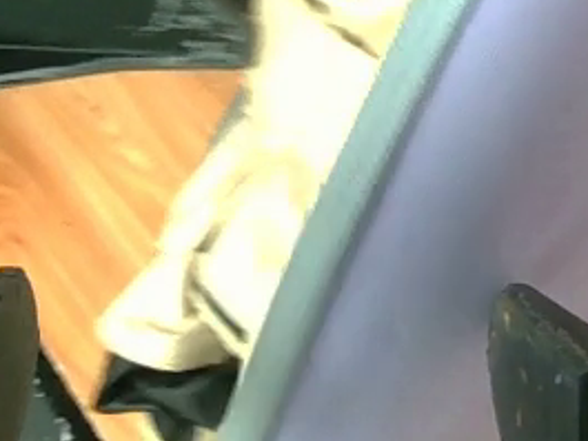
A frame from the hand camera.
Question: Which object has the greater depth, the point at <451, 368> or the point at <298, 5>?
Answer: The point at <298, 5>

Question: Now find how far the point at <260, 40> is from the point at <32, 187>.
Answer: 175 mm

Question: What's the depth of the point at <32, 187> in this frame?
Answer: 348 mm

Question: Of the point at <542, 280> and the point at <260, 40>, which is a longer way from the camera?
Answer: The point at <260, 40>

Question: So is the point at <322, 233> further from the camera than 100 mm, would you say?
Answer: Yes

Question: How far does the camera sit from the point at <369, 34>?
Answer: 179 mm

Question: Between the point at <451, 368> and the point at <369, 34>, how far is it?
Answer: 64 mm

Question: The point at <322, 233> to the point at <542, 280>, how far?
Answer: 40 mm

